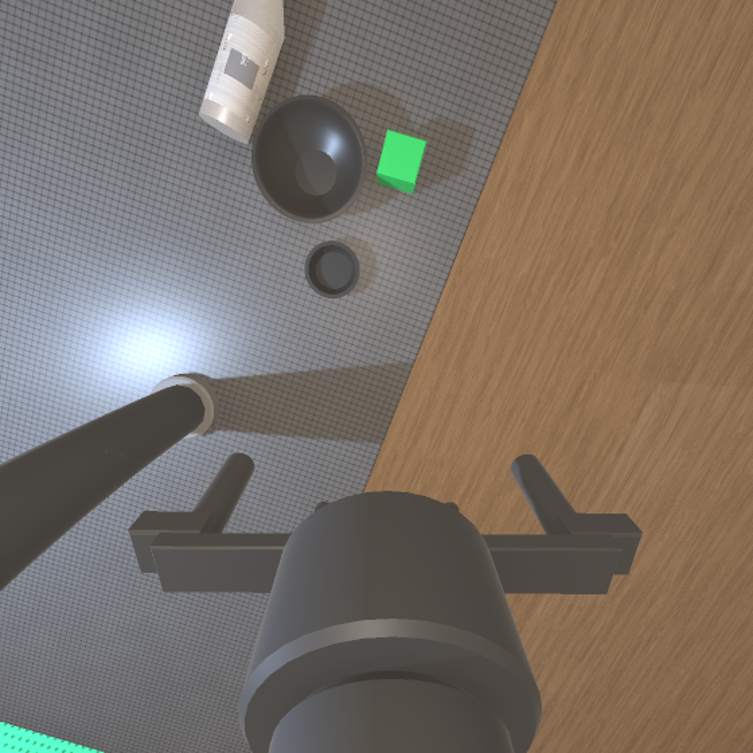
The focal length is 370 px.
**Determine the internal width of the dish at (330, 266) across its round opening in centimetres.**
6 centimetres

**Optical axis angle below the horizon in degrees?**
78°

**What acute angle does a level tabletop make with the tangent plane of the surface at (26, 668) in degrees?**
0°

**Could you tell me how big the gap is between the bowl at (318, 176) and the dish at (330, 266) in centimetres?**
2 centimetres

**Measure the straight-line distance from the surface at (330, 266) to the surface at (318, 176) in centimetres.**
11 centimetres

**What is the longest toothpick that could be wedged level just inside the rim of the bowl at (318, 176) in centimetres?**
12 centimetres

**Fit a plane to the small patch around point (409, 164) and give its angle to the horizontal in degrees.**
0°

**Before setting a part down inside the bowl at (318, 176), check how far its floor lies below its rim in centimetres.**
4 centimetres

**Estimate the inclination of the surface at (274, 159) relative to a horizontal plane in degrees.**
41°

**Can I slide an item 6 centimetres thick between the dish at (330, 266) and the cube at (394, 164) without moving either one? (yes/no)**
Yes

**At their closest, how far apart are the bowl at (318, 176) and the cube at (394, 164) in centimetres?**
1 centimetre

